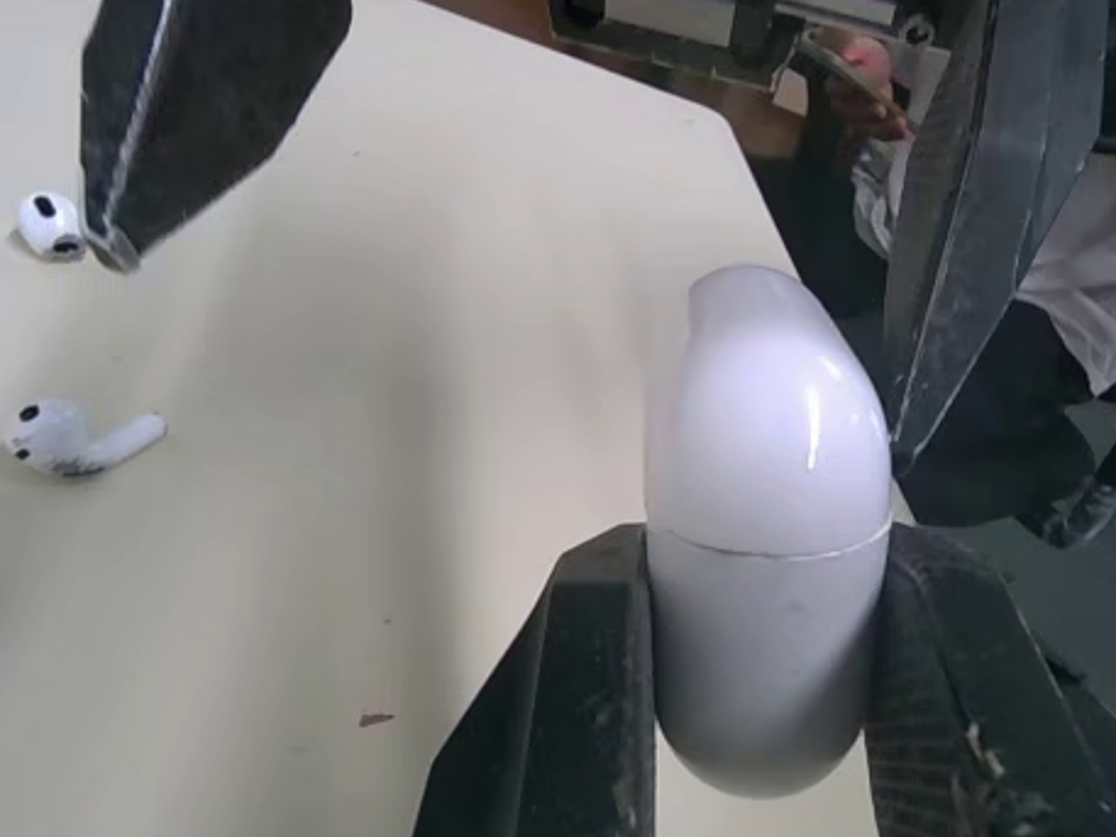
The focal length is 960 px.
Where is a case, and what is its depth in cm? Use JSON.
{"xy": [768, 496], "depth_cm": 7.2}
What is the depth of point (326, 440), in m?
0.238
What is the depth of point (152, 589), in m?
0.186
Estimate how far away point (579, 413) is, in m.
0.287
